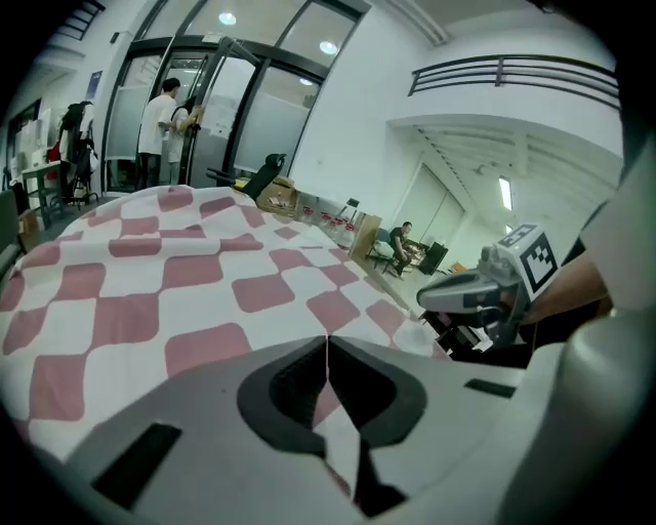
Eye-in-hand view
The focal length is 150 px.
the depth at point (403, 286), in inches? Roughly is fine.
125 inches

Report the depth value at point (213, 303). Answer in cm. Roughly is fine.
16 centimeters

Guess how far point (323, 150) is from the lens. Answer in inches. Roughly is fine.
84 inches

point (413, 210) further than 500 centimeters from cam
no

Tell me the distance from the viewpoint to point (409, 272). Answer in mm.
4177 millimeters

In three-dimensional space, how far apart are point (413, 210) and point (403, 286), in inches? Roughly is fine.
81 inches

